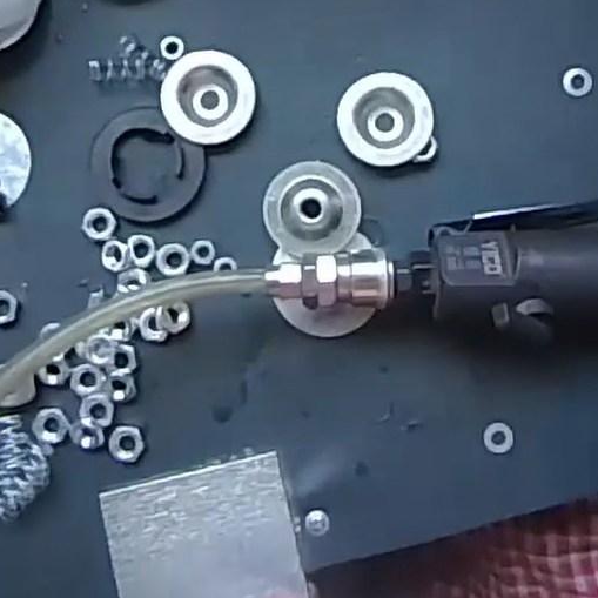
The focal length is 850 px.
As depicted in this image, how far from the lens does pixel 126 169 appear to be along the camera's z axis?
13.92 inches

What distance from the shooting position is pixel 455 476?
0.352m

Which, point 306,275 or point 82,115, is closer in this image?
point 306,275

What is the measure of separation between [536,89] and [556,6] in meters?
0.038

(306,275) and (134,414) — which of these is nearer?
(306,275)

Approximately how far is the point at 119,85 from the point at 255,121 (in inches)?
2.34

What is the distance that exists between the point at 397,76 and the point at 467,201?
60mm

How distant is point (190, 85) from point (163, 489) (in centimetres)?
16.7

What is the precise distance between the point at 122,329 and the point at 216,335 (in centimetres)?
3.8

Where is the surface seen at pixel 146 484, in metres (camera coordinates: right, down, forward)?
(-0.062, 0.076, 0.355)

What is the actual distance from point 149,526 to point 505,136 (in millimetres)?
217

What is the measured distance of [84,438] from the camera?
1.154 feet

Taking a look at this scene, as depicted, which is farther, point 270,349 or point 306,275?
point 270,349

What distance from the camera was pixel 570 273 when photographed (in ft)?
1.017

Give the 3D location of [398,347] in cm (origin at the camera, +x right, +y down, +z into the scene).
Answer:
(4.2, 2.0, 35.8)

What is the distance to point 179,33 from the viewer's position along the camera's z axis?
0.353 m

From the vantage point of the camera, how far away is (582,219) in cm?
34.8

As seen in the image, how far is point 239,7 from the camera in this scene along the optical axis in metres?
0.352

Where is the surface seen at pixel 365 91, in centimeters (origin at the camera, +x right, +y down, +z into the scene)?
(2.8, -8.7, 34.6)

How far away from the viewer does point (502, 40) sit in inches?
13.98

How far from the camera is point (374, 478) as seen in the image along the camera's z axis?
354mm
